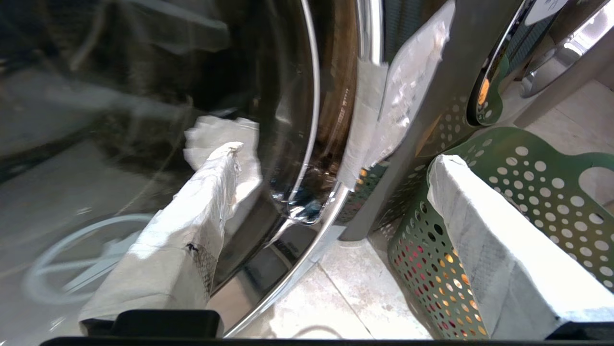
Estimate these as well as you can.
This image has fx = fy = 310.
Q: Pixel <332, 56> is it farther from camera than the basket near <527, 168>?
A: No.
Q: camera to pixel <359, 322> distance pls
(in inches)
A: Approximately 25 inches.
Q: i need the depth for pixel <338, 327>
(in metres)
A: 0.62 metres or so.
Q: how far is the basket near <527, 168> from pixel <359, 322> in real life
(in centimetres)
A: Close to 44 centimetres.
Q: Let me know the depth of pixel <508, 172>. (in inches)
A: Looks like 24 inches.
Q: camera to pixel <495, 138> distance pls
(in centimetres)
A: Close to 59 centimetres.
